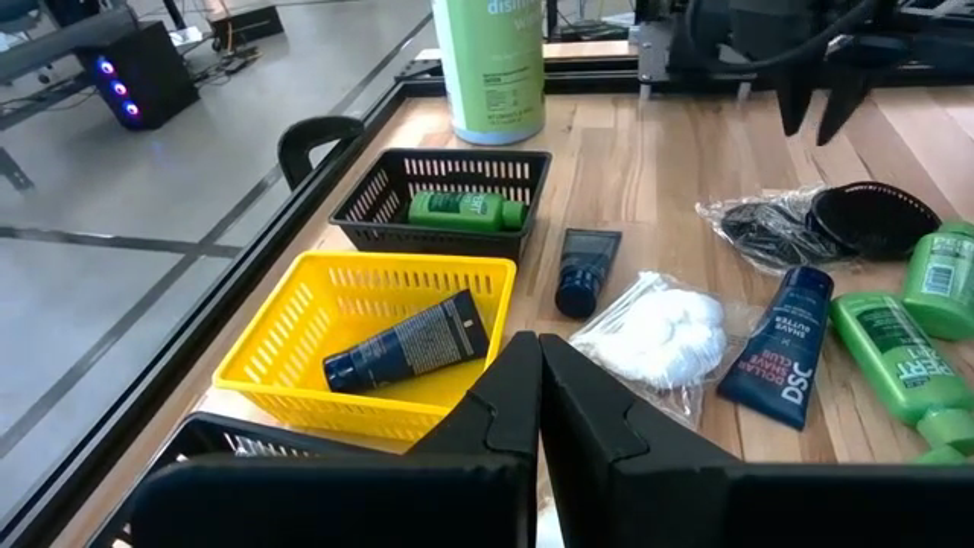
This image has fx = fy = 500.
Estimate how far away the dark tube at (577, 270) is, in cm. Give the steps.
Physical size ≈ 3.3 cm
Opposite edges: (560, 268), (606, 276)
Size in pixels = √((606 - 560)² + (276 - 268)²) = 47 px
Distance = focal length · physical size / size in pixels = 500 · 3.3 / 47 = 35.1 cm
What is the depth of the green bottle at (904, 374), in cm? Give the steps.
Physical size ≈ 3.8 cm
Opposite edges: (880, 395), (935, 350)
Size in pixels = √((935 - 880)² + (395 - 350)²) = 71 px
Distance = focal length · physical size / size in pixels = 500 · 3.8 / 71 = 26.8 cm
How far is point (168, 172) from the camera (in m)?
2.52
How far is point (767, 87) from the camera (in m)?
0.56
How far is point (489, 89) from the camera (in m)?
0.49
